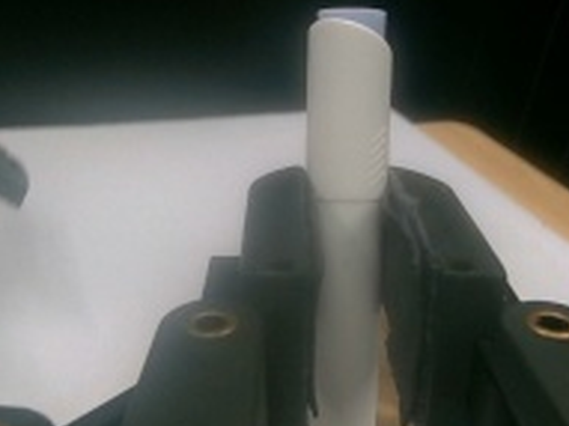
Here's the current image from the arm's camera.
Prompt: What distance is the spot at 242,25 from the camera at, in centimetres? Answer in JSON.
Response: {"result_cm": 114.8}

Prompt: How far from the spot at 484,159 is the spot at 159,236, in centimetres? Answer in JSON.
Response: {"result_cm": 31.9}

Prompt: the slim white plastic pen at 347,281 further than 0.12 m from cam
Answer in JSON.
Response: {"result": false}

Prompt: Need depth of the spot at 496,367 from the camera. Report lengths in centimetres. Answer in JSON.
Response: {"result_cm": 6.8}

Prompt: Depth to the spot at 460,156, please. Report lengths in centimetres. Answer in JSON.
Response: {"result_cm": 55.3}

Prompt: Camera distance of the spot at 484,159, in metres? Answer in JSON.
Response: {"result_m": 0.560}

